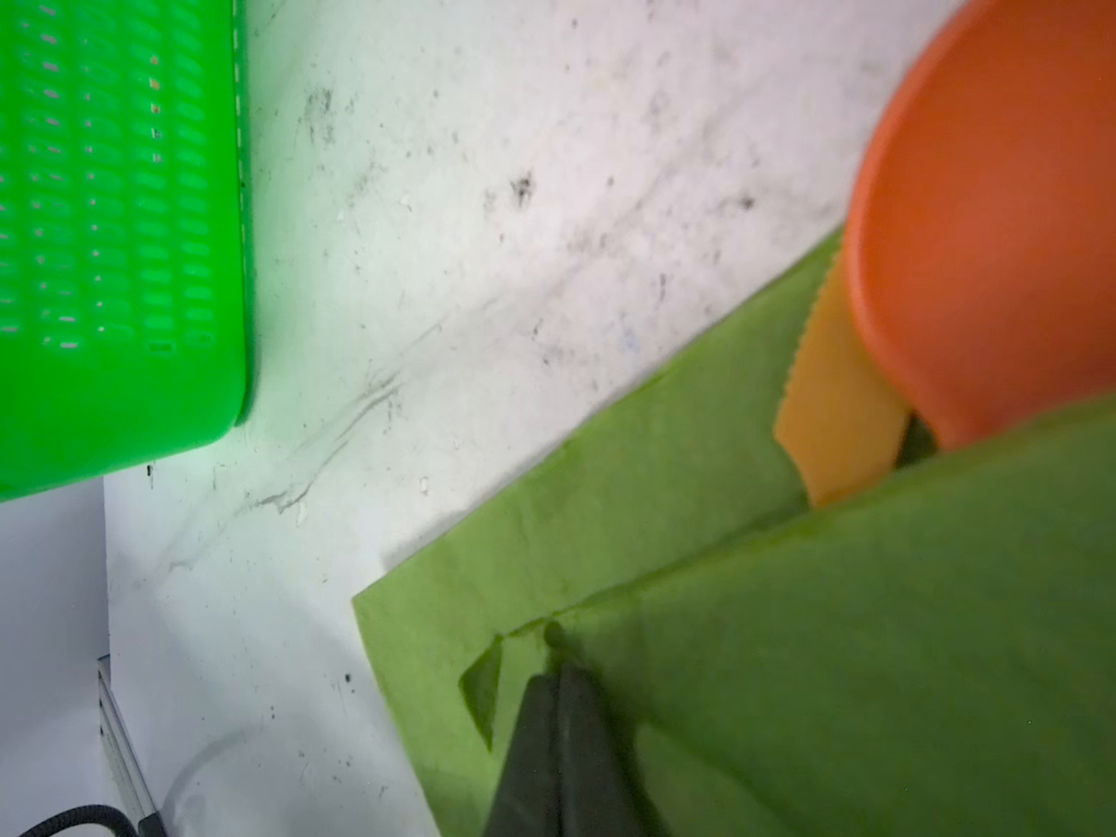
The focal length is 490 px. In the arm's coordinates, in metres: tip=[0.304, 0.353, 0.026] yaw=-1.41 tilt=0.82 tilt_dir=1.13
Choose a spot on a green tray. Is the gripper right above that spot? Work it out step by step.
Green tray: pixel (60, 214)
Spot straight below the gripper: (571, 682)
Error right in the image ≈ -0.143 m
Error up in the image ≈ 0.105 m
Image right, in the arm's axes = (cos(yaw), sin(yaw)) = (cos(-1.41), sin(-1.41)) = (0.160, -0.987)
Image up, in the arm's axes = (-sin(yaw), cos(yaw)) = (0.987, 0.160)
Move = error right · image right + error up · image up = -0.143 · (0.160, -0.987) + 0.105 · (0.987, 0.160) = (0.081, 0.158) m
Target = tip + move = (0.304, 0.353) + (0.081, 0.158) = (0.385, 0.511) m
Distance to move = √(0.081² + 0.158²) = 0.178 m
Lined up (within 0.02 m)? 0.178 ≥ 0.02, so no
